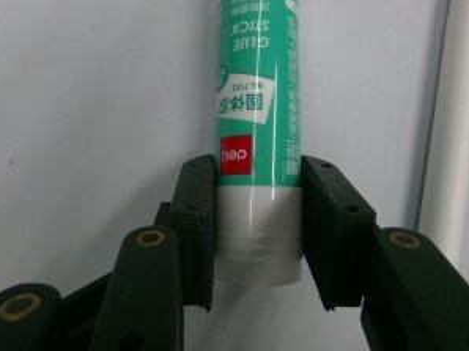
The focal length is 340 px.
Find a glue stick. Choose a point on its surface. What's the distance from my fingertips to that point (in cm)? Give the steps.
Where the fingertips would meet: pixel (255, 184), depth ≈ 11.4 cm
Glue stick: pixel (257, 161), depth ≈ 8.2 cm
Forward = object depth - fingertip depth = 8.2 - 11.4 = -3.2 cm
Right of the fingertips ≈ -0.2 cm
Down from the fingertips ≈ -0.8 cm
Straight-line distance = sqrt(forward^2 + right^2 + down^2) = sqrt((-3.2)^2 + (-0.2)^2 + (-0.8)^2) = 3.3 cm
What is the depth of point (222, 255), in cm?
8.2
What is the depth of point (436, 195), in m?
0.114
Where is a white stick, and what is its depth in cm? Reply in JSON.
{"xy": [468, 19], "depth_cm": 12.0}
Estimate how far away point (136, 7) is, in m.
0.120
